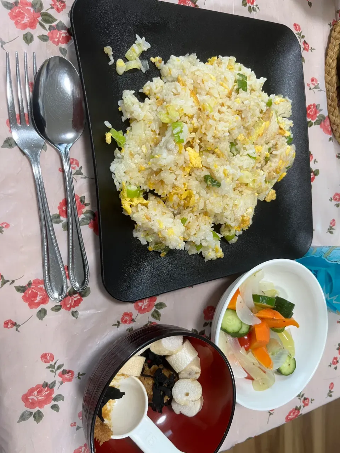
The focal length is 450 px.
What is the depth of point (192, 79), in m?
0.33
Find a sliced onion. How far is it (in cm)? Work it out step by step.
Location: (231, 354)
Edges: (221, 331), (241, 377)
Apparent size = sqrt((241 - 221)**2 + (377 - 331)**2) = 50 px
Actual size ~ 4.3 cm
Distance = focal length * actual size / apparent size = 450 * 4.3 / 50 = 38.7 cm
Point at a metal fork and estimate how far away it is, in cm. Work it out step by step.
Location: (33, 155)
Edges: (7, 52), (58, 300)
Apparent size = sqrt((58 - 7)**2 + (300 - 52)**2) = 253 px
Actual size ~ 18.4 cm
Distance = focal length * actual size / apparent size = 450 * 18.4 / 253 = 32.7 cm
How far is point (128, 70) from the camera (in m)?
0.33
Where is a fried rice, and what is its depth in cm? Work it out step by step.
Location: (200, 153)
Edges: (161, 253), (235, 59)
Apparent size = sqrt((235 - 161)**2 + (253 - 59)**2) = 208 px
Actual size ~ 15.9 cm
Distance = focal length * actual size / apparent size = 450 * 15.9 / 208 = 34.4 cm
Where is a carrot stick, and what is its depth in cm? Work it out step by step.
Location: (281, 323)
Edges: (256, 315), (298, 323)
Apparent size = sqrt((298 - 256)**2 + (323 - 315)**2) = 43 px
Actual size ~ 3.6 cm
Distance = focal length * actual size / apparent size = 450 * 3.6 / 43 = 37.7 cm
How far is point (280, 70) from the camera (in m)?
0.39
